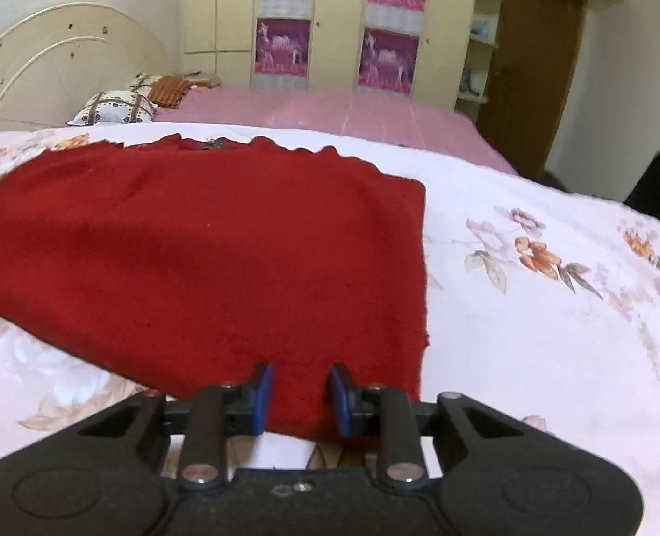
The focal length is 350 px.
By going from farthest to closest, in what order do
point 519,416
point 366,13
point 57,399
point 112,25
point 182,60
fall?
point 182,60 → point 366,13 → point 112,25 → point 519,416 → point 57,399

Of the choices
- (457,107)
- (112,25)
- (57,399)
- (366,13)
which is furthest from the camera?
(457,107)

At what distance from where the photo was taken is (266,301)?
0.16 meters

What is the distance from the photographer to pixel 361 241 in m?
0.20

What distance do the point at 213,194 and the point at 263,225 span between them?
0.157 feet

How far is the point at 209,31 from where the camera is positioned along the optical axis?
2.02 metres

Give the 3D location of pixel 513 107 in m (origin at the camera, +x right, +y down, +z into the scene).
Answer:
(1.639, -1.441, 2.544)

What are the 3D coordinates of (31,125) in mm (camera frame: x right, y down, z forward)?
(-1254, -650, 979)

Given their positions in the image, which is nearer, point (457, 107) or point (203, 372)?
point (203, 372)

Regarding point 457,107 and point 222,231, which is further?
point 457,107

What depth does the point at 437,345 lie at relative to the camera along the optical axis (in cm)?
19.4

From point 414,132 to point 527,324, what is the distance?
1202mm

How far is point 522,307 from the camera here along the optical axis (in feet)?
0.75

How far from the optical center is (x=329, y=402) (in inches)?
5.24

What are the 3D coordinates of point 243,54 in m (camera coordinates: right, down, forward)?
(-0.603, -1.586, 2.161)

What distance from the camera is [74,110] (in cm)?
122.0

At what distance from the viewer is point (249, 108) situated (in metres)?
1.53

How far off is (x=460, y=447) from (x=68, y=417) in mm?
176

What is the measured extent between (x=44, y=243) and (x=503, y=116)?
328.5cm

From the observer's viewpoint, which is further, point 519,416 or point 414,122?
point 414,122

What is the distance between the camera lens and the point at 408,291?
185 millimetres

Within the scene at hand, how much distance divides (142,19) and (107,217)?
2.25m

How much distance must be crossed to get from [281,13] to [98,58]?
129.2 centimetres
